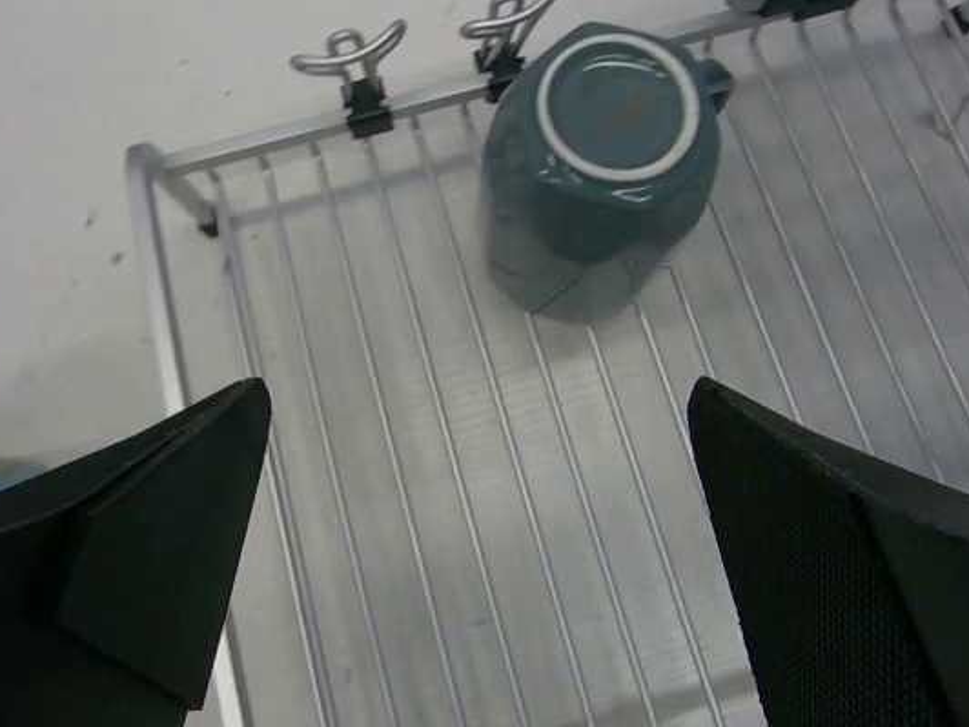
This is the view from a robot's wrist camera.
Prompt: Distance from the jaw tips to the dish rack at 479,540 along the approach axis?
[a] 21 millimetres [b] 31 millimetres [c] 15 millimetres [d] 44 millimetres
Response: d

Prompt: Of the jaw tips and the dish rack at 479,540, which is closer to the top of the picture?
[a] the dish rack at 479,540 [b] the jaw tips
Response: b

